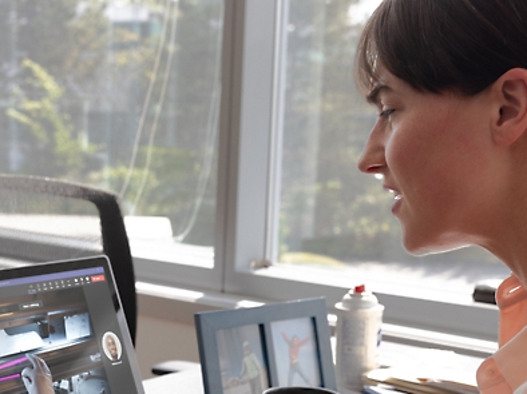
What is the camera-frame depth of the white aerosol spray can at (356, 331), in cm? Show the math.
Opposite edges: (360, 284), (358, 392)
Actual size across the view ~ 16.6 cm
Size in the image = sqrt((360 - 358)**2 + (392 - 284)**2) = 108 px
Focal length ~ 910 px
Distance = focal length * actual size / size in the image = 910 * 16.6 / 108 = 139.9 cm
